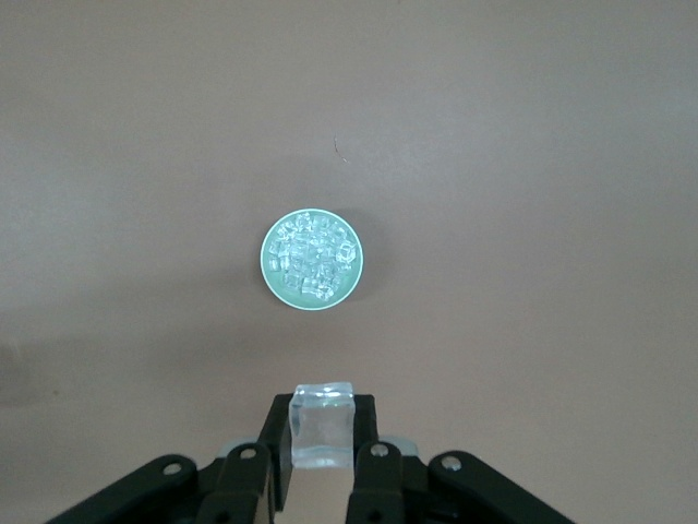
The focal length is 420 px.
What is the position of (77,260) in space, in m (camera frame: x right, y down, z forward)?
(-0.392, -0.005, 0.599)

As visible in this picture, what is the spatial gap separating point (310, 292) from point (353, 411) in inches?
17.38

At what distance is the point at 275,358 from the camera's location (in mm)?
626

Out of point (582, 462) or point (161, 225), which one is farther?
point (582, 462)

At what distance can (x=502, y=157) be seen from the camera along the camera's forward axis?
595 millimetres

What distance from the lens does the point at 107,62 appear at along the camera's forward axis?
0.56 metres

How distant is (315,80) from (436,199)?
0.768 ft

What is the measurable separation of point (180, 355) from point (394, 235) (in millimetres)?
360

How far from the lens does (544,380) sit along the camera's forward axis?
2.107ft

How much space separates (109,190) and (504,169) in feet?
1.83

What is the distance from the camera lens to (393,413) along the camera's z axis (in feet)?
2.11

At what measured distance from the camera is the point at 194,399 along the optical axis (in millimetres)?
632

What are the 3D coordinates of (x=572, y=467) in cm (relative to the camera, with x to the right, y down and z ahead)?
(35.1, 32.4, 66.4)

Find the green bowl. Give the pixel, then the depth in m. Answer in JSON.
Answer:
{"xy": [267, 262], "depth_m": 0.566}

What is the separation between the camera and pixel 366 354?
2.063 feet

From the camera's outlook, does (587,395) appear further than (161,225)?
Yes

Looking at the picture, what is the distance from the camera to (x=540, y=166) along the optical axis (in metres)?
0.60

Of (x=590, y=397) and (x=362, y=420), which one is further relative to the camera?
(x=590, y=397)

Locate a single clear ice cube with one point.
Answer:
(323, 423)
